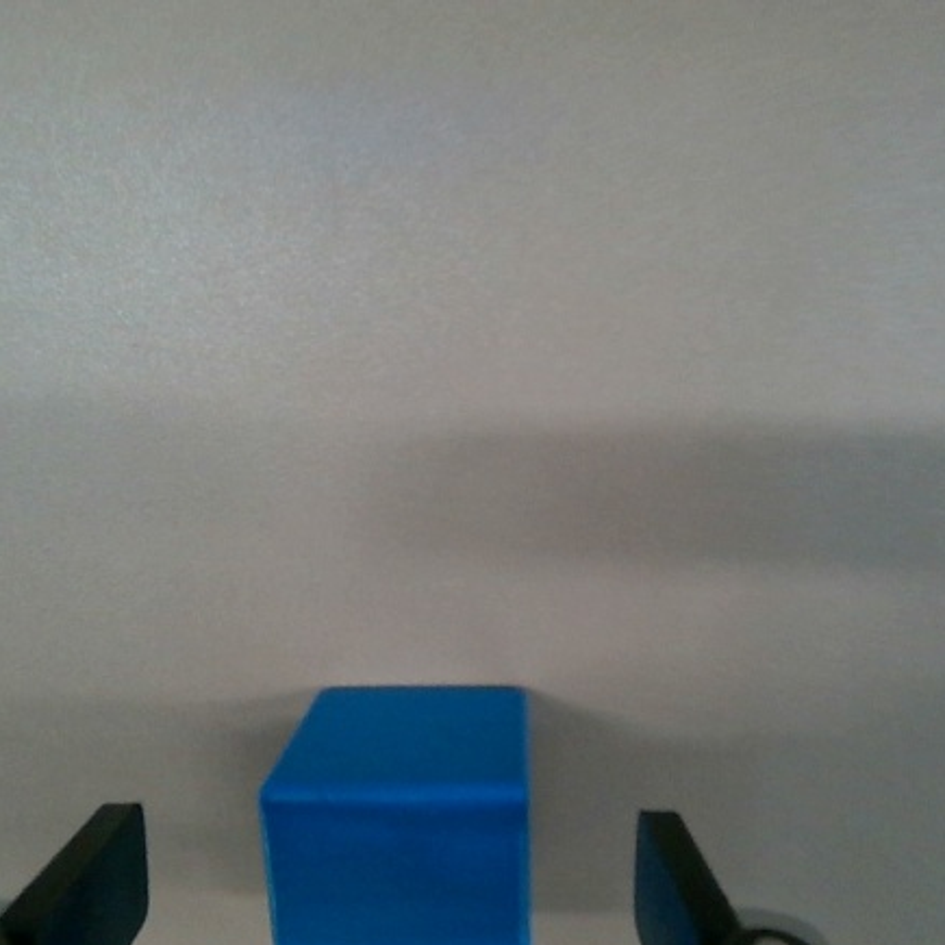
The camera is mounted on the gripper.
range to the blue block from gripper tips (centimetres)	1
